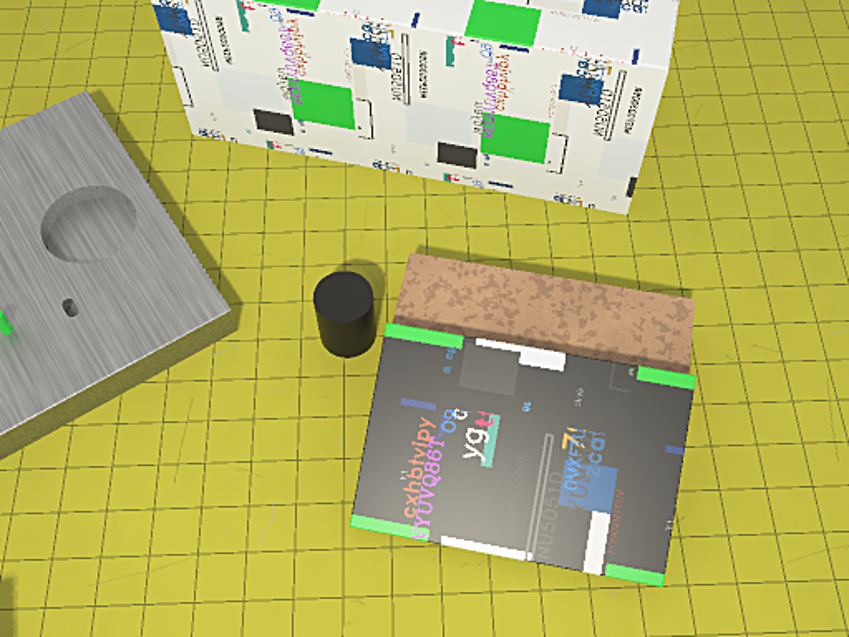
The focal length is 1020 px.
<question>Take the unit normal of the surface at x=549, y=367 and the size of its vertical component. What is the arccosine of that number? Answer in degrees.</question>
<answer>25°</answer>
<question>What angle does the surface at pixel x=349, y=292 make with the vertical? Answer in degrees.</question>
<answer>90°</answer>
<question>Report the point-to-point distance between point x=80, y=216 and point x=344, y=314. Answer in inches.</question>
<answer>6 inches</answer>
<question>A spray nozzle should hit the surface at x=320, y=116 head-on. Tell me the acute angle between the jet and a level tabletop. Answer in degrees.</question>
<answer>0°</answer>
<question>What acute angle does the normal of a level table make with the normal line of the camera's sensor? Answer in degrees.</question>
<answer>30°</answer>
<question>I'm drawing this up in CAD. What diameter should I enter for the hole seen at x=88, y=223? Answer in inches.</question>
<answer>2 inches</answer>
